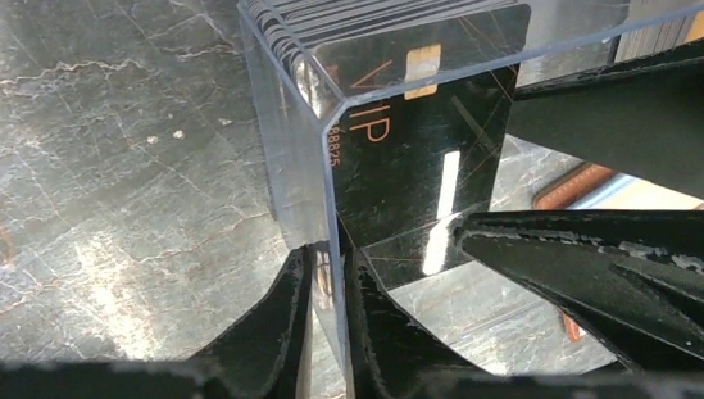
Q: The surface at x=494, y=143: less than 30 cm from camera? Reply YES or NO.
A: YES.
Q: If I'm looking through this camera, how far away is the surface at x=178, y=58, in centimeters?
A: It's about 14.1 cm away.
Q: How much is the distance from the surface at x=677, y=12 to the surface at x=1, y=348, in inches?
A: Looks like 9.4 in.
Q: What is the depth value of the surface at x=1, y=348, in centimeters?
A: 17.8 cm.
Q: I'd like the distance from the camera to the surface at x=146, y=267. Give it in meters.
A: It's 0.182 m away.
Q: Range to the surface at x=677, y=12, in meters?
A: I'd estimate 0.169 m.
